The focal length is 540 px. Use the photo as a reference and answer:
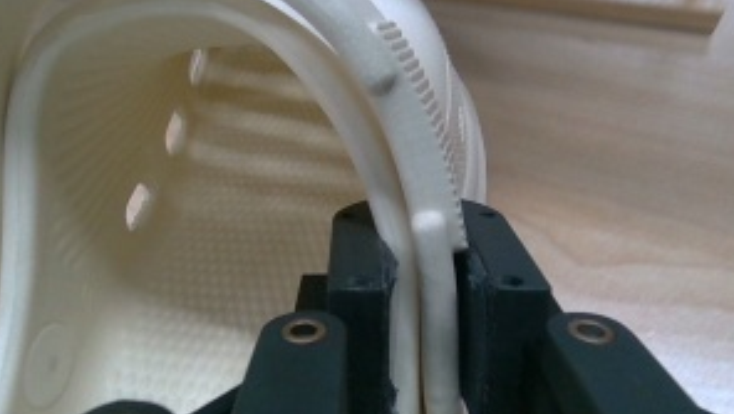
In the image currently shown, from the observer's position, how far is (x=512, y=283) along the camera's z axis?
0.08 meters

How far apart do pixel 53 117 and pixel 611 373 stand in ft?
0.39

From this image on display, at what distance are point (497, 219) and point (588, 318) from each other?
0.091 ft

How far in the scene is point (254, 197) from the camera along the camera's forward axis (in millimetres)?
180

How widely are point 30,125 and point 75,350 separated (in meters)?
0.06

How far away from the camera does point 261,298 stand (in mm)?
166

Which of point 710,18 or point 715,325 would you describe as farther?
point 710,18

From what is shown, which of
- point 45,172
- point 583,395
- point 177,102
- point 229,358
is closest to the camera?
point 583,395

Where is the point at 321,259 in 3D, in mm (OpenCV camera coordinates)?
(-14, 16, 169)

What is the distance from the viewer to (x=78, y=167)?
13.2cm

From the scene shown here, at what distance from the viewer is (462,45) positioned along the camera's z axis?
9.62 inches

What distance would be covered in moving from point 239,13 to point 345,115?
0.03 metres

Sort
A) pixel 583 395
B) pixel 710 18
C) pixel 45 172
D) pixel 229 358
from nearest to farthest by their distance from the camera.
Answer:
pixel 583 395
pixel 45 172
pixel 229 358
pixel 710 18

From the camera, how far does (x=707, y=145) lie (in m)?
0.20

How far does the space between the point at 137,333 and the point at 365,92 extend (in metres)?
0.11

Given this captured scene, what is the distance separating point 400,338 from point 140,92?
113mm

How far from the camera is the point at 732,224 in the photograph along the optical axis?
0.587 feet

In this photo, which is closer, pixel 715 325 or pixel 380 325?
pixel 380 325

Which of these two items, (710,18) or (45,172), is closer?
(45,172)

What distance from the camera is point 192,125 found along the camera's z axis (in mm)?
191

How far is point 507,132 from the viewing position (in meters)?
0.21

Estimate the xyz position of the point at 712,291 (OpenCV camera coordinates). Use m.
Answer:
(0.109, 0.027, 0.168)

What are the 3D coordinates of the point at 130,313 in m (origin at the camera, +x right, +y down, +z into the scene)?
(-0.068, 0.031, 0.155)
